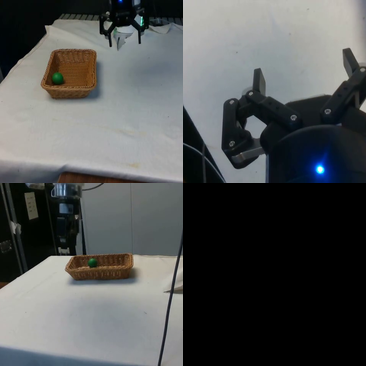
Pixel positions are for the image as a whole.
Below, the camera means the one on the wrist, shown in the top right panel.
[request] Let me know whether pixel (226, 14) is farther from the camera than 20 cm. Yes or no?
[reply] Yes
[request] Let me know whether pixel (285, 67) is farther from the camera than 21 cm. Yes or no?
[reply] Yes
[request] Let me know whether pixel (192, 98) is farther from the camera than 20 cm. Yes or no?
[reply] Yes
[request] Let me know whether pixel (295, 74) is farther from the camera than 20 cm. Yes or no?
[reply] Yes
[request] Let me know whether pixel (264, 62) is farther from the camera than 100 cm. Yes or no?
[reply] No
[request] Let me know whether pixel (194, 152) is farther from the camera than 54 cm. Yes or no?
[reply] Yes
